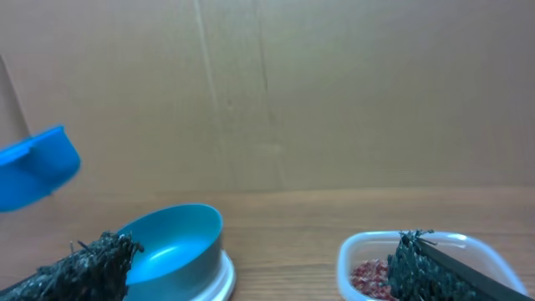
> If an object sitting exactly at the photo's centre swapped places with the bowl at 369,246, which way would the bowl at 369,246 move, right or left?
left
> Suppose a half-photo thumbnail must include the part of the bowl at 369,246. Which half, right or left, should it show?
right
